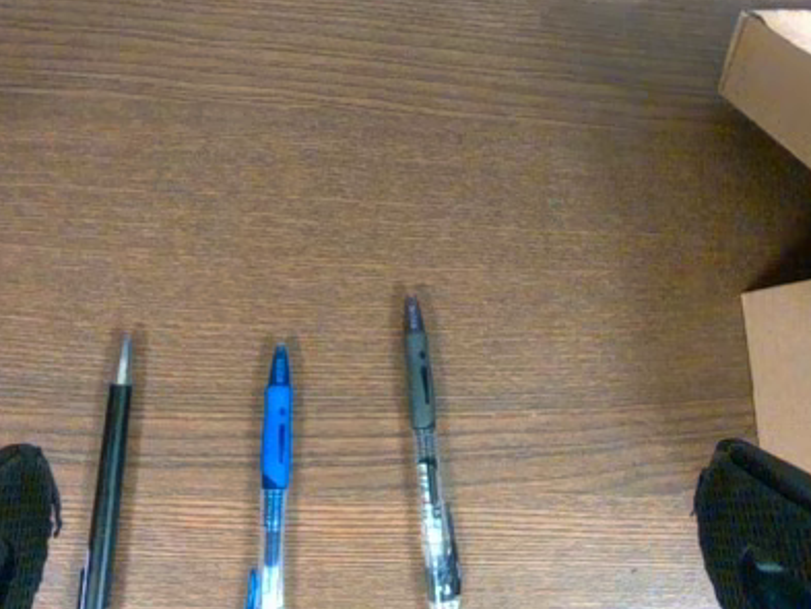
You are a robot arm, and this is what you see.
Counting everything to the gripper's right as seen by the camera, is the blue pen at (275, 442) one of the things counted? No.
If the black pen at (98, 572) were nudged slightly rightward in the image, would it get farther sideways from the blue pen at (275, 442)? No.
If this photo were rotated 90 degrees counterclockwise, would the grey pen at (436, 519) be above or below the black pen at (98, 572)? Above.
